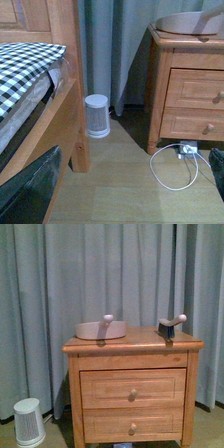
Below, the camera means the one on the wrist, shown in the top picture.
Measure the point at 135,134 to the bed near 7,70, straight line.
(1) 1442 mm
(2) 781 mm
2

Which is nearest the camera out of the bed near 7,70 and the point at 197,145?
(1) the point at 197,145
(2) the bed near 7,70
2

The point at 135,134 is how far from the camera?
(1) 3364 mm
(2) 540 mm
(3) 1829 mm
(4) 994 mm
4

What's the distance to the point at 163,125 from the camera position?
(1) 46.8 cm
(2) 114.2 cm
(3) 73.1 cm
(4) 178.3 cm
3

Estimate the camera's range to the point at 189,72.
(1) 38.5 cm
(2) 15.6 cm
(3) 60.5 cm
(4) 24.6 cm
3

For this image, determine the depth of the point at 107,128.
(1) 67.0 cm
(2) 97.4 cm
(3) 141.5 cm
2

